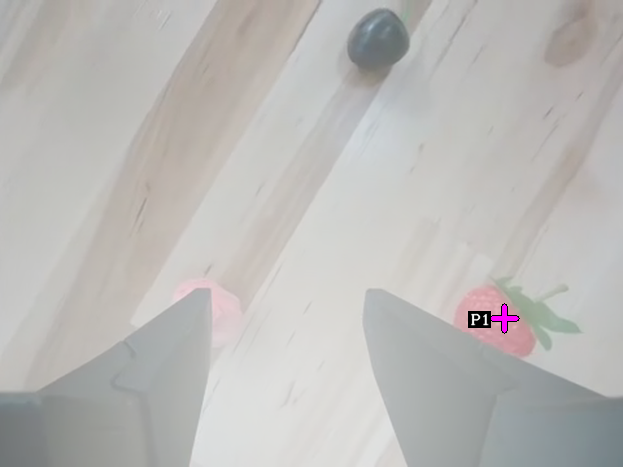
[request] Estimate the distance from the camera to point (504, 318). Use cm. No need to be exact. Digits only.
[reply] 17
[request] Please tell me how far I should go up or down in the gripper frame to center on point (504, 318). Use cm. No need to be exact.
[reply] 3 down
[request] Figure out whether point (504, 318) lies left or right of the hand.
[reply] right
